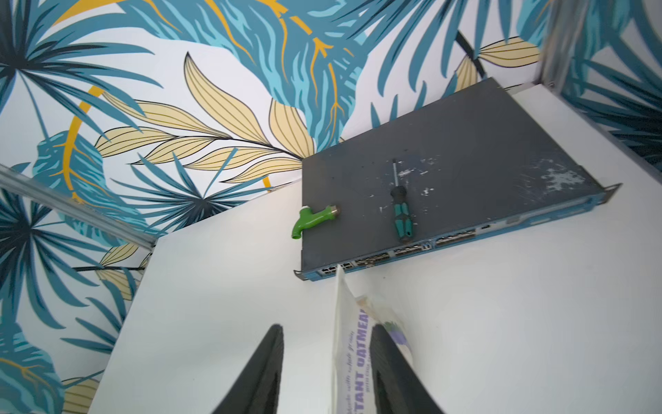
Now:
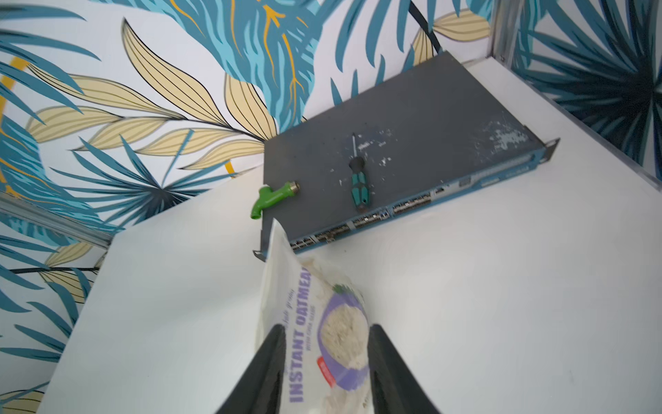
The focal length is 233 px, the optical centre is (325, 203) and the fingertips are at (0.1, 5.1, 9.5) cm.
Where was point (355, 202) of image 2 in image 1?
[398, 234]
